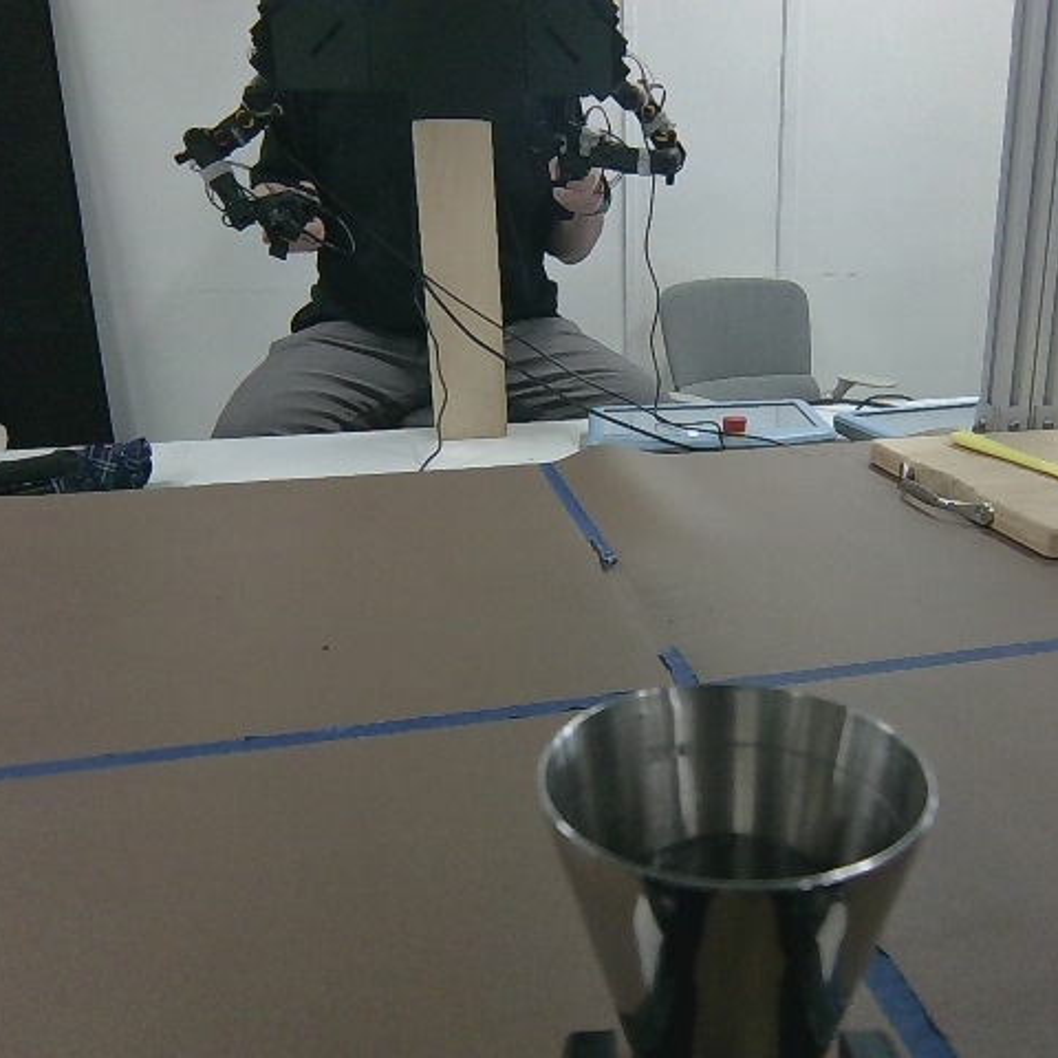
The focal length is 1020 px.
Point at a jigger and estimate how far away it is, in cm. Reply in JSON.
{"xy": [741, 825], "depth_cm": 14.4}
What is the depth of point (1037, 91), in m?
0.76
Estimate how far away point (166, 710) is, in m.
0.40
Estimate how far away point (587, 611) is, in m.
0.49
